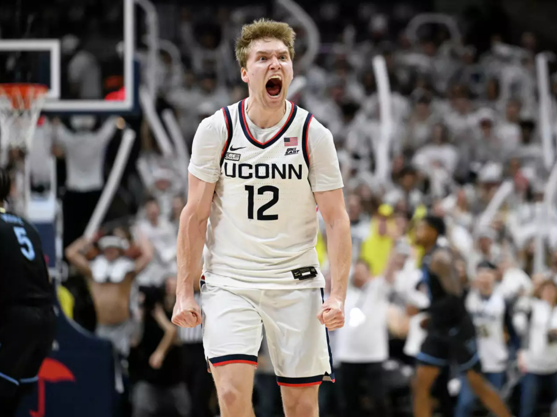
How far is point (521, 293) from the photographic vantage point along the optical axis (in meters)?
19.4

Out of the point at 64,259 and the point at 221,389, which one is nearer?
the point at 221,389

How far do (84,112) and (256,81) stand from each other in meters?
9.37

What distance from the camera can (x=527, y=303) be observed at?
62.4ft

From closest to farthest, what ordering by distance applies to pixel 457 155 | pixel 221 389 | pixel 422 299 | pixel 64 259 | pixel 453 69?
1. pixel 221 389
2. pixel 422 299
3. pixel 64 259
4. pixel 457 155
5. pixel 453 69

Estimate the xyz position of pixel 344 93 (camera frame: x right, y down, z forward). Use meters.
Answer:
(1.20, -2.10, 29.94)

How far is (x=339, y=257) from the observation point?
28.3 ft

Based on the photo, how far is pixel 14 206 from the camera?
14824 mm

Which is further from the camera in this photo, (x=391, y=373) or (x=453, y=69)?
(x=453, y=69)

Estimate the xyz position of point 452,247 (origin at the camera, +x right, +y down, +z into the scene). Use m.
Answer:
(1.92, 0.43, 18.14)

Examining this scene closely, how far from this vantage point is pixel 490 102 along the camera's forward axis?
30.2 meters

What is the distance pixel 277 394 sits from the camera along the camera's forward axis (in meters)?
18.0

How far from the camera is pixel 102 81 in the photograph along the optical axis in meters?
19.0

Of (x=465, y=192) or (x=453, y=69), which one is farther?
(x=453, y=69)

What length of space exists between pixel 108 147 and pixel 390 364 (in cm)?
704

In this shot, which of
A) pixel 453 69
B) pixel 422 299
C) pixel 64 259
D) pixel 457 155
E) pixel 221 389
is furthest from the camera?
pixel 453 69

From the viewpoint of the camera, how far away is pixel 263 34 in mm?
8539

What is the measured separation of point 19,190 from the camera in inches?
662

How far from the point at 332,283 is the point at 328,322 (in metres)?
0.44

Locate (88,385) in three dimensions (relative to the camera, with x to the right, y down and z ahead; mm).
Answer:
(-1770, 1650, 15356)

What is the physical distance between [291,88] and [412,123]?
5950 mm

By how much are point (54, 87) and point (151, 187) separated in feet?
20.7

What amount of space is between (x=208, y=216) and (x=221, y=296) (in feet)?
1.65
